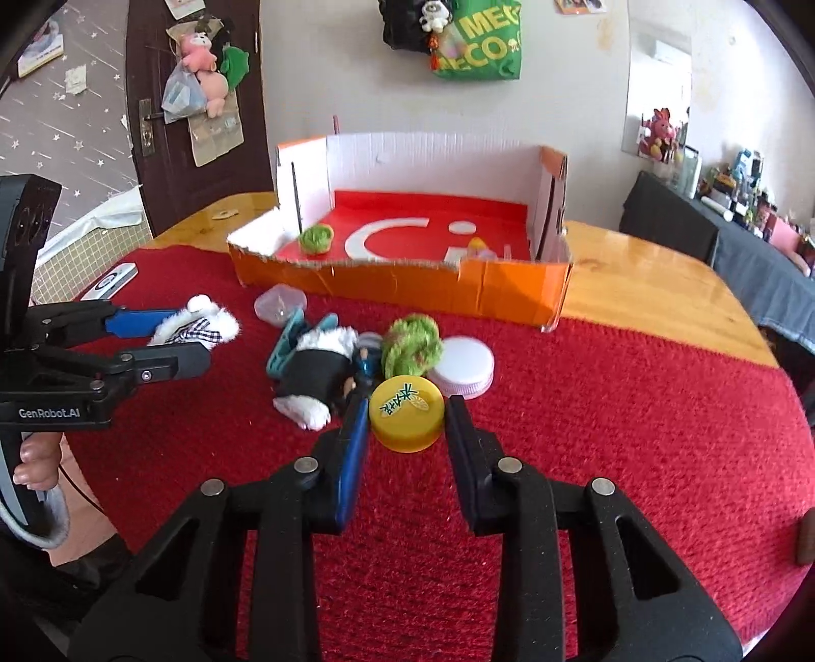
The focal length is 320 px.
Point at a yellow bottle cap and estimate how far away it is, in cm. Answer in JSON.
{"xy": [406, 413], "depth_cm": 11.4}
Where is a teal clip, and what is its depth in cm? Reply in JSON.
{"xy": [286, 346], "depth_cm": 19.3}
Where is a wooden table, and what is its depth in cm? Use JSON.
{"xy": [662, 284], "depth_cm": 28.0}
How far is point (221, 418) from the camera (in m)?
0.158
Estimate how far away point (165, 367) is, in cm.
11.9
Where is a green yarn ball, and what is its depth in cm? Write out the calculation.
Pixel: (411, 346)
Edge pixels: (382, 348), (443, 342)
Apparent size = √((443 − 382)² + (348 − 342)²) = 61 px
Actual size ≈ 3.3 cm
Depth = focal length × actual size / apparent size = 320 × 3.3 / 61 = 17.3 cm
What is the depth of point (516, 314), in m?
0.212
